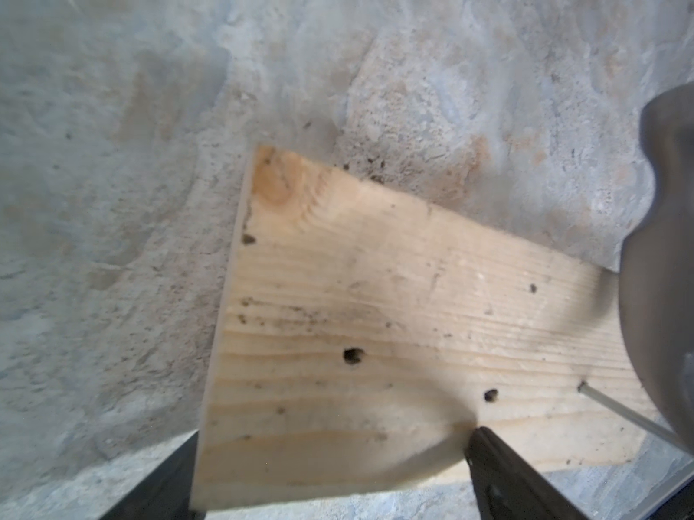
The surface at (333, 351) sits 7 cm from the camera.
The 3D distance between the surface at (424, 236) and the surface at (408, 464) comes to 6 cm.
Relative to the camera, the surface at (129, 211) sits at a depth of 8 cm.
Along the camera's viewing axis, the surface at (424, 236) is 8 cm out.
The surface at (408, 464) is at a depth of 8 cm.
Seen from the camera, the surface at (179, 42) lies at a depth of 8 cm.
